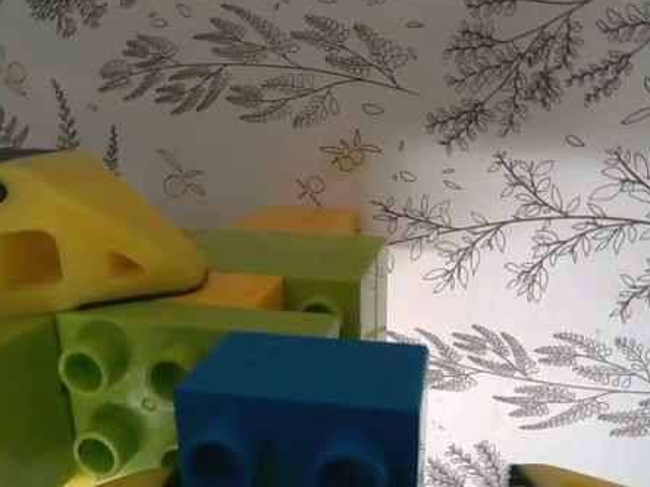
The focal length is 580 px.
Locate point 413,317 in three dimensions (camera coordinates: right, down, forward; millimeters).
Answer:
(30, 25, 192)

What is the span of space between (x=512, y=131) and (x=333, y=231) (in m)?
0.062

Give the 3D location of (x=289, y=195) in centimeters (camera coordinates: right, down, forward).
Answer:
(-1.2, -1.6, 19.6)

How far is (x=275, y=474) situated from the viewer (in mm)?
71

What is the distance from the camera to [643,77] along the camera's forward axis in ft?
0.522

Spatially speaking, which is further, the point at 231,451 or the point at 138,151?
the point at 138,151

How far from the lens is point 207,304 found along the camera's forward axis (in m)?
0.102

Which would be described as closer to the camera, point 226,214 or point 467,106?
point 467,106

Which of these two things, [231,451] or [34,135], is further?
[34,135]

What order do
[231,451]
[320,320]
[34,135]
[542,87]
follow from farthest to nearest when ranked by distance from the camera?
[34,135], [542,87], [320,320], [231,451]

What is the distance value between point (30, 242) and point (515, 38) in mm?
138

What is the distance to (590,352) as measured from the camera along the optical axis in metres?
0.178

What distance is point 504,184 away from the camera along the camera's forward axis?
17.5cm

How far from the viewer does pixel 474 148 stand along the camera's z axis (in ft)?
0.576

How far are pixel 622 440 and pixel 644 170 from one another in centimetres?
8.7

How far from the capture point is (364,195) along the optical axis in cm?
18.8

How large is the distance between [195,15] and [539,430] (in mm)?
179

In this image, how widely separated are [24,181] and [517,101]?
0.134 metres

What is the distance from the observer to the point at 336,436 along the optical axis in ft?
0.220

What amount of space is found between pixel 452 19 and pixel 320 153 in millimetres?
56

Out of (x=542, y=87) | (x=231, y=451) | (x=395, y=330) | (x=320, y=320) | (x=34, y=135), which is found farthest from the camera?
(x=34, y=135)

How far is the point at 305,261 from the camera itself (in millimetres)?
124

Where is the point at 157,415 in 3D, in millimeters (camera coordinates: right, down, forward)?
(-29, 29, 97)
